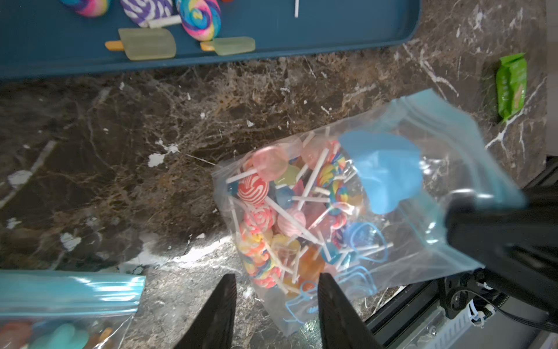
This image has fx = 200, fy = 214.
**lateral delta fingertips to the ziploc bag near (61, 309)
Measure in centimetres.**
11.7 cm to the left.

**The ziploc bag near (61, 309): does the gripper go up or down in its camera picture to point straight at it?**
Down.

